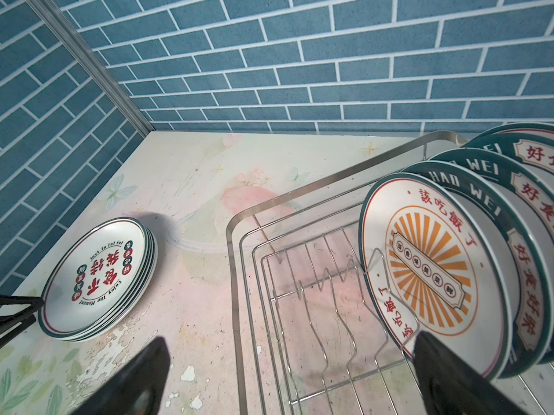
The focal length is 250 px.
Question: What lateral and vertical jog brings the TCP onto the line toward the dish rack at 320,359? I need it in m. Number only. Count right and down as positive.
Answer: 0.042, 0.210

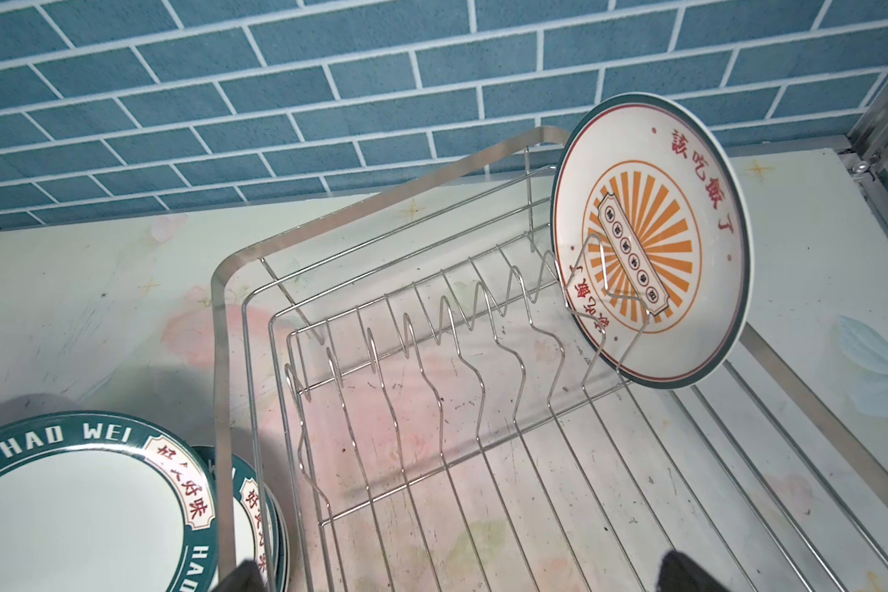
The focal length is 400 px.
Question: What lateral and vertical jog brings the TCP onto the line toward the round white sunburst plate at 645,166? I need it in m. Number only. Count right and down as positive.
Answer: 0.119, -0.071

